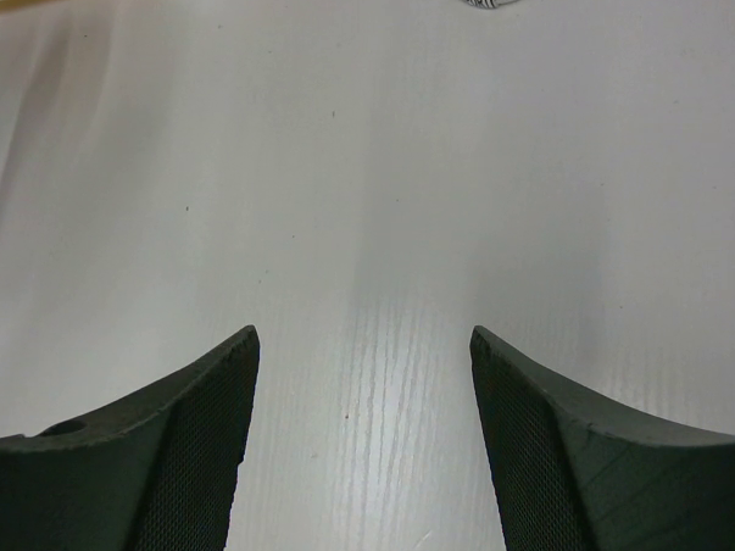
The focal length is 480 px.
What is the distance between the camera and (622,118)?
226 millimetres

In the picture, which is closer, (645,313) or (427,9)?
(645,313)

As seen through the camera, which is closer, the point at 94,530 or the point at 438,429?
the point at 94,530

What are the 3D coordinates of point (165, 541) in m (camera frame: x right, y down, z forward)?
(-0.034, 0.045, 0.081)

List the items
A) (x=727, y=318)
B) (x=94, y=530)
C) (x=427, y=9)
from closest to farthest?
(x=94, y=530)
(x=727, y=318)
(x=427, y=9)

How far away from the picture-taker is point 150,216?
334 millimetres

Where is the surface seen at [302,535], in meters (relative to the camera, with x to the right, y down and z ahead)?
(-0.034, 0.137, 0.251)

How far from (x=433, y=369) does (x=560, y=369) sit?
2.35 inches

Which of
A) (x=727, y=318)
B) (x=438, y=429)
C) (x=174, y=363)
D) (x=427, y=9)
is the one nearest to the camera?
(x=727, y=318)

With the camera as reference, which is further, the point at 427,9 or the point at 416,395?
the point at 427,9

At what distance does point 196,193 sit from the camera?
1.054 ft

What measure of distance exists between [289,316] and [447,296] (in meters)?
0.093

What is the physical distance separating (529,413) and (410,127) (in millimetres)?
208

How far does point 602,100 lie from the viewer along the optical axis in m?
0.231

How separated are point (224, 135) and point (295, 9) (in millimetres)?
98

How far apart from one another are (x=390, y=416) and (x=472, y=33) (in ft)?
0.701

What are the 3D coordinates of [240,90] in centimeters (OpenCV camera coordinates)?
(-8.6, -12.6, 32.2)

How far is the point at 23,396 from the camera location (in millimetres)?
353

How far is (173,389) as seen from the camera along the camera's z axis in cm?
9.5

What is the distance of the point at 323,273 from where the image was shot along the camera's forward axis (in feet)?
0.896

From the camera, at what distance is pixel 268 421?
0.887 ft

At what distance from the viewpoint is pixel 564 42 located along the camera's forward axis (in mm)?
243

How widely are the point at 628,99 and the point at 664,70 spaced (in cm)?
2.0
